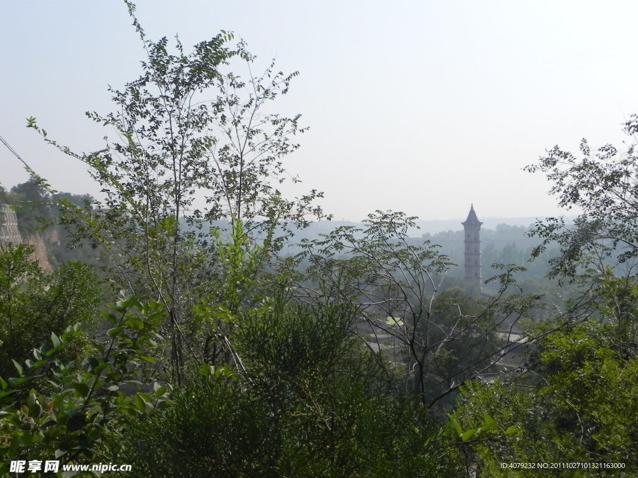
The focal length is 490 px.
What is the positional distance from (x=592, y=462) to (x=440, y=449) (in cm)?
103

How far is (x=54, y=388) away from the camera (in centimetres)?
184

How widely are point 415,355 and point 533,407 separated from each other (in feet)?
3.99

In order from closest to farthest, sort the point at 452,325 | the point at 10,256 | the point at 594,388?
the point at 594,388, the point at 10,256, the point at 452,325

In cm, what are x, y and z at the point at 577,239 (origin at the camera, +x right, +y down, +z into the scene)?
(364, 1, 696)

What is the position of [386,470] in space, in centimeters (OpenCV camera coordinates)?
(18, 63, 134)

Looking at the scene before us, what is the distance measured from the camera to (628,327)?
4715mm

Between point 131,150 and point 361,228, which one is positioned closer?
point 131,150

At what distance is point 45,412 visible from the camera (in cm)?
183

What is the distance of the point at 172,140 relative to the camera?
511cm

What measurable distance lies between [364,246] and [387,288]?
81 centimetres

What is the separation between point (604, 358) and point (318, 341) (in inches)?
66.4

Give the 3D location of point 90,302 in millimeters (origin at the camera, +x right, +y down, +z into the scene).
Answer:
(-1829, 510, 3941)

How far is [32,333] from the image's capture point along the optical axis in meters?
3.80

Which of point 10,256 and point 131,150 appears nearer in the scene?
point 10,256

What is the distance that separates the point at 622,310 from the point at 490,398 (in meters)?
3.33

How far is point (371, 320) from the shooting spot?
18.3ft

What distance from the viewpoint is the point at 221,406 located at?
59.3 inches

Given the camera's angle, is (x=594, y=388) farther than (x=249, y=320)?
Yes

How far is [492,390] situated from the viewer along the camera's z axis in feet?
9.17

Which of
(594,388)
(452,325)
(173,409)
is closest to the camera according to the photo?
(173,409)

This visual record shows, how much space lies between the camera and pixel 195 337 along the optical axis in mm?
3670

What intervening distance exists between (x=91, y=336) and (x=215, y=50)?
299cm
